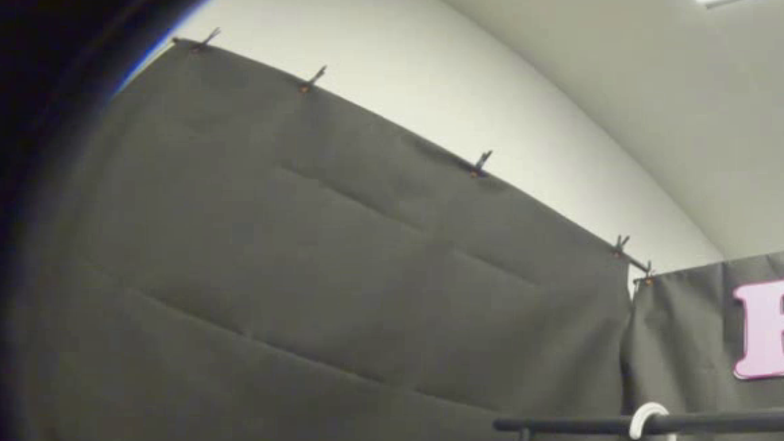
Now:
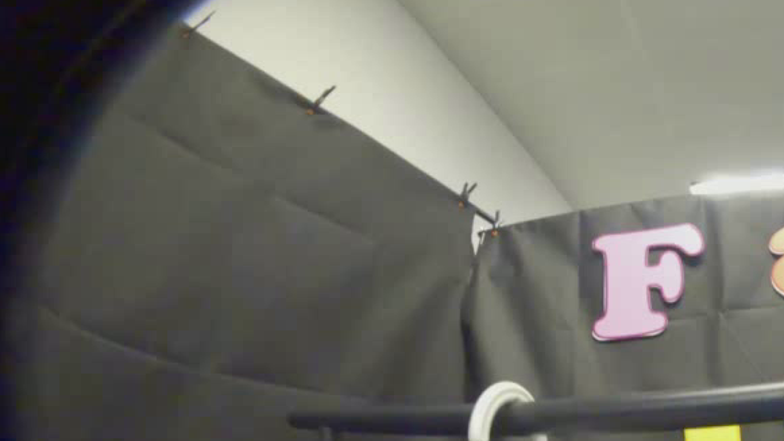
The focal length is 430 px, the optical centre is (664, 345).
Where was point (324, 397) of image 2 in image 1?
[499, 416]
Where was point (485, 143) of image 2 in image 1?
[638, 199]
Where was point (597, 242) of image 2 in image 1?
[737, 291]
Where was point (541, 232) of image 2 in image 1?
[688, 281]
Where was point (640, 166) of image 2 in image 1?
[782, 209]
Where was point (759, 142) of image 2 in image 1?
out of view
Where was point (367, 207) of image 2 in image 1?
[535, 260]
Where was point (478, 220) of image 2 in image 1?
[633, 269]
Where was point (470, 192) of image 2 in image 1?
[624, 243]
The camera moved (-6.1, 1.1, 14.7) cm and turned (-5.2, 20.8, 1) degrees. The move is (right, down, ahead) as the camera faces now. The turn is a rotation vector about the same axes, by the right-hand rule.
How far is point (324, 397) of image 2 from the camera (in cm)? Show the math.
Match in image 1: (499, 416)
Lens distortion: too large to triangulate
Depth by eye ≈ 63.7 cm
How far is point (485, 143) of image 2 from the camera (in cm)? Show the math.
Match in image 1: (638, 199)
Lens distortion: too large to triangulate
Depth by eye ≈ 172.9 cm
